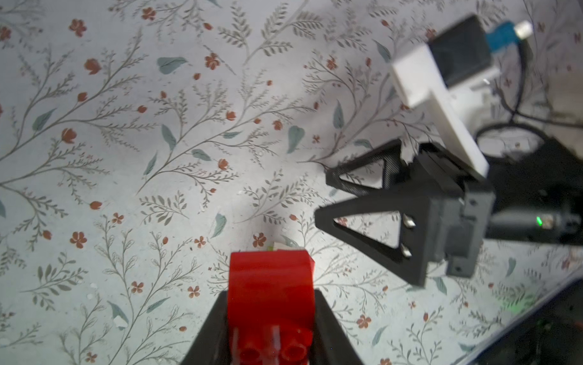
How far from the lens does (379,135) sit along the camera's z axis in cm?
26.4

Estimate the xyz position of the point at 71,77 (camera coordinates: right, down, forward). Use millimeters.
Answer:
(-224, -100, 201)

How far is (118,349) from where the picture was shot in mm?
221

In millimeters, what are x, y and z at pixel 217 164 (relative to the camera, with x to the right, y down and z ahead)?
(-83, -19, 231)

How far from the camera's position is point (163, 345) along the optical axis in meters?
0.229

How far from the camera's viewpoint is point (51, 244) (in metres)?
0.204

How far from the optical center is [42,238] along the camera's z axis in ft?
0.665

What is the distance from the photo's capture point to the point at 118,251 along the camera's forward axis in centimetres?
21.7

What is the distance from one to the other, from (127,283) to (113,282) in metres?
0.014

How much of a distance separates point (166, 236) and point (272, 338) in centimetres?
20.6

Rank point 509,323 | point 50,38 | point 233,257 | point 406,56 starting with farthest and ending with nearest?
point 509,323, point 50,38, point 406,56, point 233,257

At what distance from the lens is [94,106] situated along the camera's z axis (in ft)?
0.677

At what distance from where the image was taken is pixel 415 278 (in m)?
0.145

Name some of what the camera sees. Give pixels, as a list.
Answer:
- red brick [271,290]

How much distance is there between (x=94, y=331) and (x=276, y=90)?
12.42 inches

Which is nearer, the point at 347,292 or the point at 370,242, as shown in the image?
the point at 370,242

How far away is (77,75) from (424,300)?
0.470m

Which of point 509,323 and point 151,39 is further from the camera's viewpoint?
point 509,323
